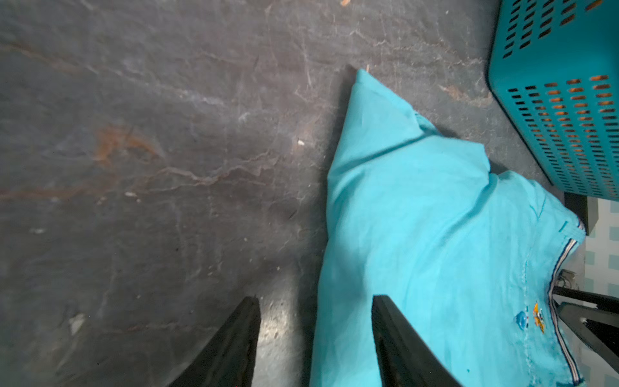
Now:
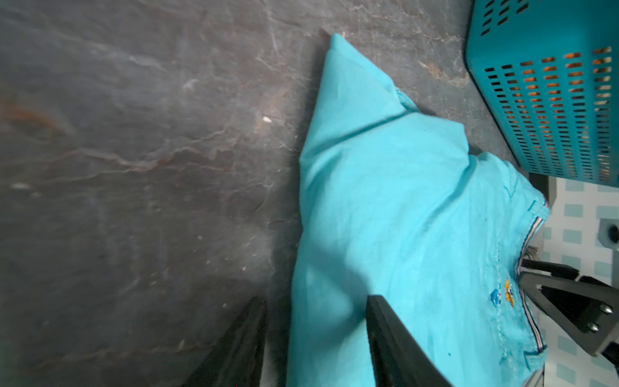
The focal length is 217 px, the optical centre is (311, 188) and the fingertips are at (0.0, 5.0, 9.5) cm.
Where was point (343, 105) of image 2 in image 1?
[366, 131]
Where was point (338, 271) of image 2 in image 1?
[359, 276]
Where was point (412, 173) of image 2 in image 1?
[429, 192]
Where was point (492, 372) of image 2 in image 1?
out of view
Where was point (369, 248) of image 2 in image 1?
[387, 257]
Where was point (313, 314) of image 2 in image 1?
[336, 313]
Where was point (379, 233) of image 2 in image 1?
[397, 244]
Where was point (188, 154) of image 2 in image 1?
[240, 171]
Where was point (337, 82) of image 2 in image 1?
[361, 111]
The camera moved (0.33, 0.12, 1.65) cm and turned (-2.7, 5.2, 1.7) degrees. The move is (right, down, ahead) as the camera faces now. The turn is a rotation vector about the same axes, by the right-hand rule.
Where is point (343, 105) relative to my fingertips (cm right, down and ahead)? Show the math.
Same point in image 1: (366, 131)
Lens distortion: small, but non-square pixels can throw off triangulation
Depth ≈ 10.3 cm
Right of the camera ≈ 1.5 cm
Down from the camera ≈ -3.7 cm
Offset = (right, down, depth) − fingertips = (1.5, -3.7, 10.3) − (0.0, 5.0, 9.5) = (1.5, -8.7, 0.8) cm
If I closed now, would that point be between the fingertips? no
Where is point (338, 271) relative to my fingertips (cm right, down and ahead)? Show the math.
Same point in image 1: (359, 276)
Lens distortion: small
With the camera's turn undone = (359, 276) rotated by (2.7, -5.2, -1.7) degrees = (340, 262)
Shift in y = 262 − 271 = -9 px, too small to triangulate
Depth ≈ 9.2 cm
Right of the camera ≈ 1.1 cm
Down from the camera ≈ 3.3 cm
Offset = (right, down, depth) − fingertips = (1.1, 3.3, 9.2) − (0.0, 5.0, 9.5) = (1.1, -1.7, -0.3) cm
If I closed now, would that point be between the fingertips? maybe
